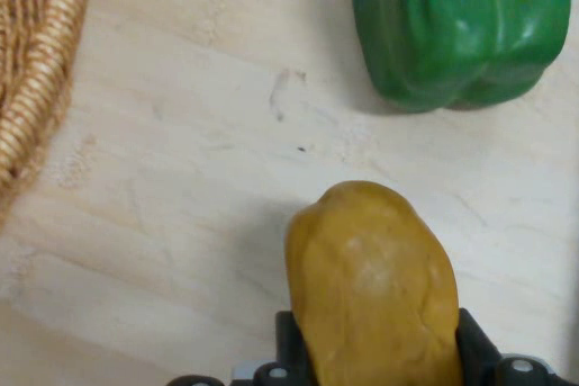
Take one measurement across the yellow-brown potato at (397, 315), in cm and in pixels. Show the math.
Physical span ≈ 4.2 cm
Opposite edges: (298, 324), (458, 310)
Span in the image = √((458 - 298)² + (324 - 310)²) = 161 px
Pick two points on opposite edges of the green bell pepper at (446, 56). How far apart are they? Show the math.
Physical span ≈ 6.7 cm
Opposite edges: (364, 56), (557, 56)
Span in the image = 557 - 364 = 193 px
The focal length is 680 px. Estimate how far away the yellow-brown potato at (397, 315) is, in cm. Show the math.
Depth = focal length · physical span / span in the image = 680 · 4.2 / 161 = 17.7 cm
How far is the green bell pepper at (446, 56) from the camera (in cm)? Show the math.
Depth = focal length · physical span / span in the image = 680 · 6.7 / 193 = 23.6 cm
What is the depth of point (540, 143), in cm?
26.3
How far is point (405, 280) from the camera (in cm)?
17.3
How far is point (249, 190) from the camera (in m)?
0.26
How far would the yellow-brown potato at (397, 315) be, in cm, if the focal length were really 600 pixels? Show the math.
Depth = focal length · physical span / span in the image = 600 · 4.2 / 161 = 15.7 cm
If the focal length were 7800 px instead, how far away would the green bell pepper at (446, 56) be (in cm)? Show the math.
Depth = focal length · physical span / span in the image = 7800 · 6.7 / 193 = 270.8 cm
